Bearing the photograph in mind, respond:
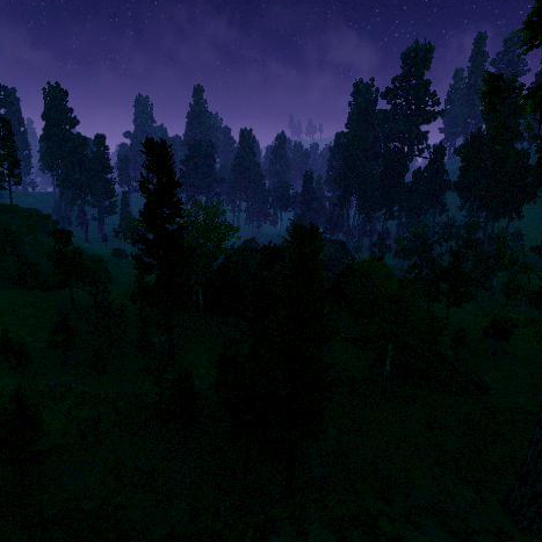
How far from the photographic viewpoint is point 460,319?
199ft

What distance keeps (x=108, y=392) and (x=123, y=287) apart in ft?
116

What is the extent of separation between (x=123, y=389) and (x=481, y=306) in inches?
2448

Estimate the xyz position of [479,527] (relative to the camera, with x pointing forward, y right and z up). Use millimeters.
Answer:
(17189, 9836, -12179)

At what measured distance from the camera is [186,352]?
4525 cm

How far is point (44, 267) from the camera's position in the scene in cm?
5740

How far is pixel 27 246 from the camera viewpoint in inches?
2263

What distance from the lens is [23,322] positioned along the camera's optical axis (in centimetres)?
4424

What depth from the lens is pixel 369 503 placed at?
49.1 feet

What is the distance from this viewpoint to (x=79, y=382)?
3570cm

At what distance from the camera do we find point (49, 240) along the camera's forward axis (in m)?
72.0

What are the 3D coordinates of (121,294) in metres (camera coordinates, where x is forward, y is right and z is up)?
(62.99, -26.08, -4.32)

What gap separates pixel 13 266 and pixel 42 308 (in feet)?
35.3

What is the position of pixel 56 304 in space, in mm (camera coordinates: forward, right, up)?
(50947, -30606, -5002)

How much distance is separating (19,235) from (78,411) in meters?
42.1

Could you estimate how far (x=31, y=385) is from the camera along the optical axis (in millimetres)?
31883

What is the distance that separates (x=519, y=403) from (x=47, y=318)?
5300 centimetres
